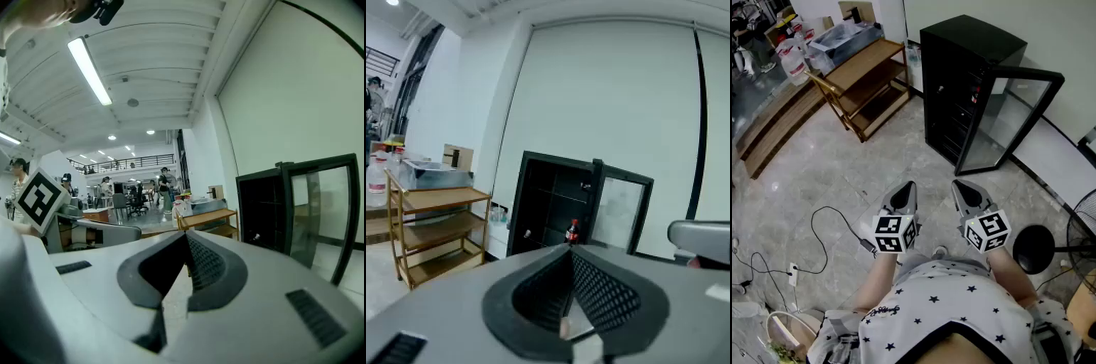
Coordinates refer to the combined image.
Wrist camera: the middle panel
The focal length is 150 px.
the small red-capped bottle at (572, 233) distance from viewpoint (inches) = 28.2
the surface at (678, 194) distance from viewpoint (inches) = 33.6
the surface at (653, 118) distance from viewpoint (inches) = 35.5
